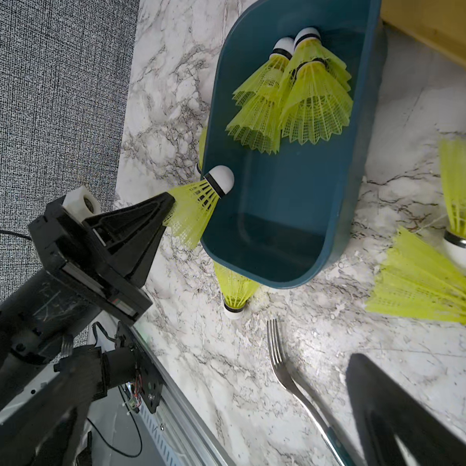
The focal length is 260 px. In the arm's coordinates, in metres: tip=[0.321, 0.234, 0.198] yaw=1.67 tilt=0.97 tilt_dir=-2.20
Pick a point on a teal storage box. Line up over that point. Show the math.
Teal storage box: at (280, 224)
Where the gripper would land: (382, 310)
Gap right in the picture ≈ -0.096 m
Gap up in the picture ≈ 0.077 m
Picture right, in the arm's axes = (cos(yaw), sin(yaw)) = (cos(1.67), sin(1.67)) = (-0.099, 0.995)
Picture up, in the arm's axes = (-sin(yaw), cos(yaw)) = (-0.995, -0.099)
Move = gap right * picture right + gap up * picture up = -0.096 * (-0.099, 0.995) + 0.077 * (-0.995, -0.099) = (-0.067, -0.103) m
Target = tip + move = (0.321, 0.234) + (-0.067, -0.103) = (0.254, 0.131) m
Length of the move = sqrt((-0.067)^2 + (-0.103)^2) = 0.123 m
Lined up to begin with (within 0.02 m)? 0.123 >= 0.02, so no
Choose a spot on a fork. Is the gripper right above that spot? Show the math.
Fork: at (329, 435)
Where the gripper would land: (382, 310)
Gap right in the picture ≈ -0.047 m
Gap up in the picture ≈ -0.110 m
Picture right, in the arm's axes = (cos(yaw), sin(yaw)) = (cos(1.67), sin(1.67)) = (-0.099, 0.995)
Picture up, in the arm's axes = (-sin(yaw), cos(yaw)) = (-0.995, -0.099)
Move = gap right * picture right + gap up * picture up = -0.047 * (-0.099, 0.995) + (-0.110) * (-0.995, -0.099) = (0.114, -0.036) m
Target = tip + move = (0.321, 0.234) + (0.114, -0.036) = (0.435, 0.198) m
Length of the move = sqrt(0.114^2 + (-0.036)^2) = 0.120 m
Lined up (within 0.02 m)? 0.120 >= 0.02, so no
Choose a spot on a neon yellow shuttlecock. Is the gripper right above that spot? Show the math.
Neon yellow shuttlecock: at (197, 196)
Where the gripper would land: (382, 310)
Gap right in the picture ≈ -0.114 m
Gap up in the picture ≈ 0.094 m
Picture right, in the arm's axes = (cos(yaw), sin(yaw)) = (cos(1.67), sin(1.67)) = (-0.099, 0.995)
Picture up, in the arm's axes = (-sin(yaw), cos(yaw)) = (-0.995, -0.099)
Move = gap right * picture right + gap up * picture up = -0.114 * (-0.099, 0.995) + 0.094 * (-0.995, -0.099) = (-0.082, -0.123) m
Target = tip + move = (0.321, 0.234) + (-0.082, -0.123) = (0.239, 0.111) m
Length of the move = sqrt((-0.082)^2 + (-0.123)^2) = 0.148 m
Lined up (within 0.02 m)? 0.148 >= 0.02, so no
